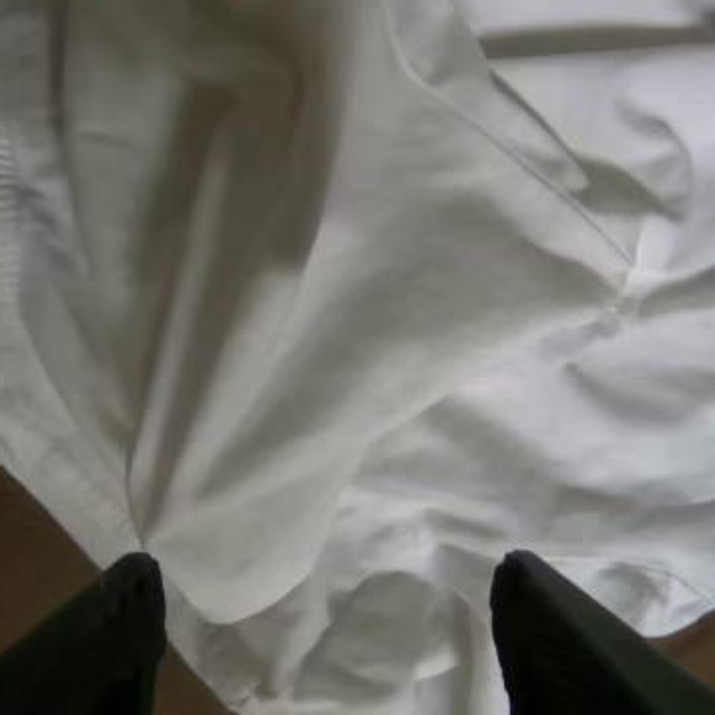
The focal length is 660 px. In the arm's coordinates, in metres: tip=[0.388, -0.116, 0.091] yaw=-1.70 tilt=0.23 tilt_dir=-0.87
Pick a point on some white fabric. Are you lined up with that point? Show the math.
White fabric: at (438, 280)
Where the gripper would land: (284, 408)
Gap right in the picture ≈ 0.040 m
Gap up in the picture ≈ 0.030 m
Picture right, in the arm's axes = (cos(yaw), sin(yaw)) = (cos(-1.70), sin(-1.70)) = (-0.129, -0.992)
Picture up, in the arm's axes = (-sin(yaw), cos(yaw)) = (0.992, -0.129)
Move = gap right × picture right + gap up × picture up = 0.040 × (-0.129, -0.992) + 0.030 × (0.992, -0.129) = (0.025, -0.044) m
Goal = tip + move = (0.388, -0.116) + (0.025, -0.044) = (0.413, -0.160) m
Length of the move = √(0.025² + (-0.044)²) = 0.051 m
Lined up (within 0.02 m)? 0.051 ≥ 0.02, so no
